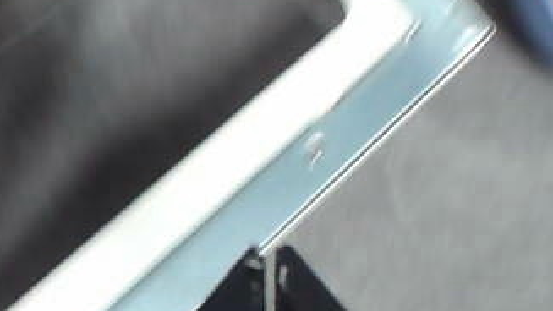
In this wrist-cam shot, is the bowl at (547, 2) right of the fingers?
A) No
B) Yes
Answer:
B
